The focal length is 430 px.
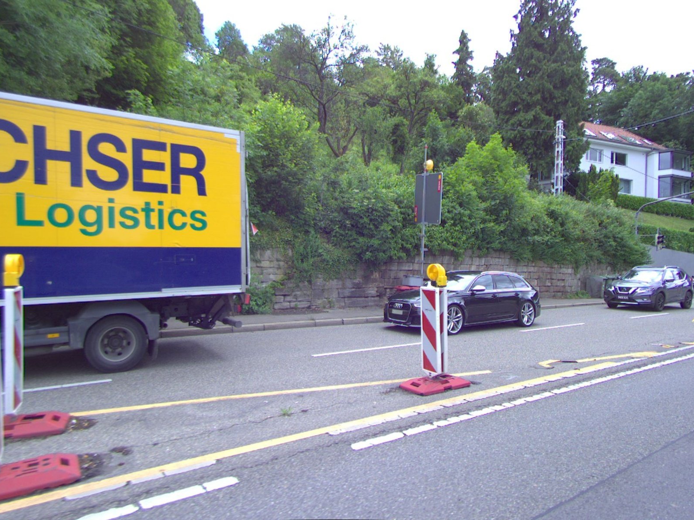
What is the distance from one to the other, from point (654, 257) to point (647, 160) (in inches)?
1107

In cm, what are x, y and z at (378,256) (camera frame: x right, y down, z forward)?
(105, -10, 1424)

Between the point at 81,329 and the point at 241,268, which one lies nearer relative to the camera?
the point at 81,329

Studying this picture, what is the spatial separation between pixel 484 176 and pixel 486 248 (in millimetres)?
3495

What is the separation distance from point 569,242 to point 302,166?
47.5 ft

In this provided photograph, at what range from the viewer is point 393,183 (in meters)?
15.1

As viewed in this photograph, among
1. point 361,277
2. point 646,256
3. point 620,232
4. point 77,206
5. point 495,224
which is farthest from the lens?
point 646,256

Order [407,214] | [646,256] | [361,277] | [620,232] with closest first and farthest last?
[361,277]
[407,214]
[620,232]
[646,256]

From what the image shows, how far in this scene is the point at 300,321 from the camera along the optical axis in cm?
1058

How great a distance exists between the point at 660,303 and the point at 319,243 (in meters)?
15.0

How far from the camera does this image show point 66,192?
17.7 ft

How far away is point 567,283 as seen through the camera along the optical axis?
70.1 feet

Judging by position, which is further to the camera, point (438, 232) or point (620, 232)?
point (620, 232)

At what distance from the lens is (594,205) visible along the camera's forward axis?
24.8 metres

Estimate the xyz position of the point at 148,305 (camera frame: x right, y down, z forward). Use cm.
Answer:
(-302, 66, 644)

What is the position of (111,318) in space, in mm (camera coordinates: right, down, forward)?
(-3255, 773, 5819)

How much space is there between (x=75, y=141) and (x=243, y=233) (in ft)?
8.27

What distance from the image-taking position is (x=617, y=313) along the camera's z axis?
14195 millimetres

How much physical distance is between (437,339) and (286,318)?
19.0ft

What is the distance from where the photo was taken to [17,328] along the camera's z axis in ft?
12.5

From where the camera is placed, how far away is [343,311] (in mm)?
12072

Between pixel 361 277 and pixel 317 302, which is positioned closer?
pixel 317 302

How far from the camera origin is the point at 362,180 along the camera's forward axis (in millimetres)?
14229
